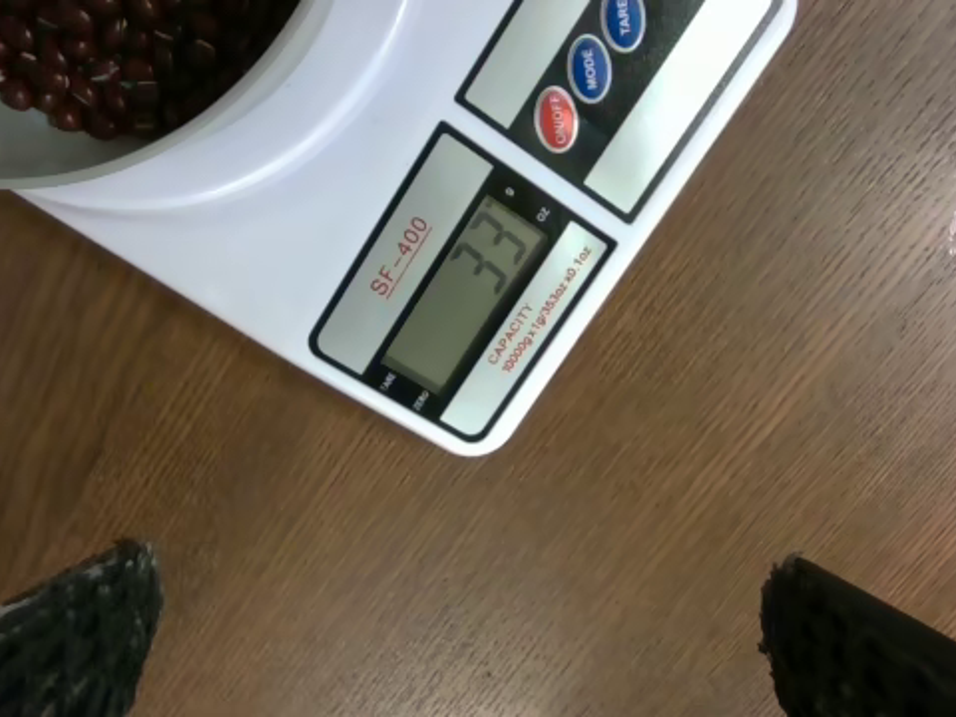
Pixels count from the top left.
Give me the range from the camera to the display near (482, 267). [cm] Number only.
17.1

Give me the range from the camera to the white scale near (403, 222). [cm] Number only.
16.6

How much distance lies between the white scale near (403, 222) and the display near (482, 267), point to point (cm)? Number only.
2.4

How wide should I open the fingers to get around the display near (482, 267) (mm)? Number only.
18

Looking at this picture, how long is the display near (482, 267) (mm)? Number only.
51

